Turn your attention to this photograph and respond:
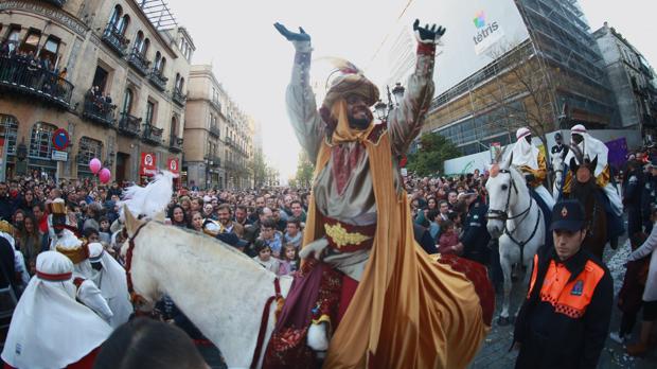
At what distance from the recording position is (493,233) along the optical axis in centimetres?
476

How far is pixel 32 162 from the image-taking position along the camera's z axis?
15820mm

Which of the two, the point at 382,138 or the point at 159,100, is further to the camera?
the point at 159,100

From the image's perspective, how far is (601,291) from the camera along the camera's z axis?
2275 millimetres

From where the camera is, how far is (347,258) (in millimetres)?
2014

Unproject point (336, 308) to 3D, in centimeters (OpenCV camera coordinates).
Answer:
(5, 73, 188)

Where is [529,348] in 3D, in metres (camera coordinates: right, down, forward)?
(1.64, 1.34, 2.58)

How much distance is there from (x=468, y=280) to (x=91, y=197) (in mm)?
14016

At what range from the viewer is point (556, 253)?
106 inches

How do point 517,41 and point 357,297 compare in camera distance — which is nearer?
point 357,297

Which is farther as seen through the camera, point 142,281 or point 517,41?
point 517,41

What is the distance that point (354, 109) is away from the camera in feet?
7.50

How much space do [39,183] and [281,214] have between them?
10668 mm

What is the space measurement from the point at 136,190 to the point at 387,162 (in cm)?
231

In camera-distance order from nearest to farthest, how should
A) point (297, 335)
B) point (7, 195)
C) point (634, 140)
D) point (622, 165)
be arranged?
1. point (297, 335)
2. point (7, 195)
3. point (622, 165)
4. point (634, 140)

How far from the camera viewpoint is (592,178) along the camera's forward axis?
4.82 meters

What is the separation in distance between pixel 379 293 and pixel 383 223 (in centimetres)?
40

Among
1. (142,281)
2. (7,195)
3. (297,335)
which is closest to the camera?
(297,335)

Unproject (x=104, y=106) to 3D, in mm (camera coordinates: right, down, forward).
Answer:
(-14397, -5003, 20234)

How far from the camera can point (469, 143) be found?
119 ft

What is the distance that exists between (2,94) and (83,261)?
1728cm

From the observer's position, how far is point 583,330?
7.67 feet

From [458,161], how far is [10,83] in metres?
32.8
